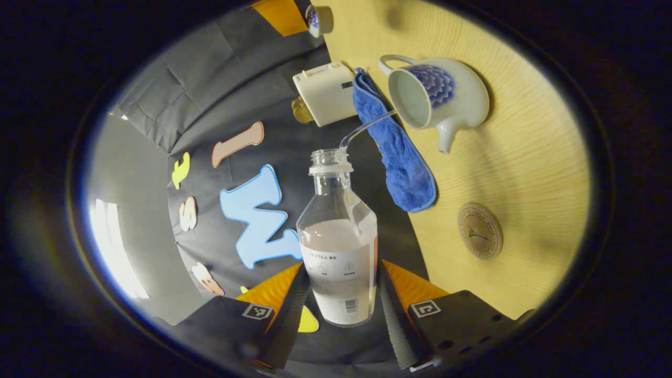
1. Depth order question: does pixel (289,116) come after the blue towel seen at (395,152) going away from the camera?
yes
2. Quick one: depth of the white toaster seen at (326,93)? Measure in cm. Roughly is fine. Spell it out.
forty-four centimetres
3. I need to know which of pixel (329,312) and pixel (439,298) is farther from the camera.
pixel (329,312)
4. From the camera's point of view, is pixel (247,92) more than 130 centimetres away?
no
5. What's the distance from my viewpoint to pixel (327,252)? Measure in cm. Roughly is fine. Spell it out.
ten centimetres
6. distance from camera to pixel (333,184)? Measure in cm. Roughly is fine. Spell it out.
eleven centimetres
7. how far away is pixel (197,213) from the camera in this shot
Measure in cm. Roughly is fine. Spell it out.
sixty-seven centimetres
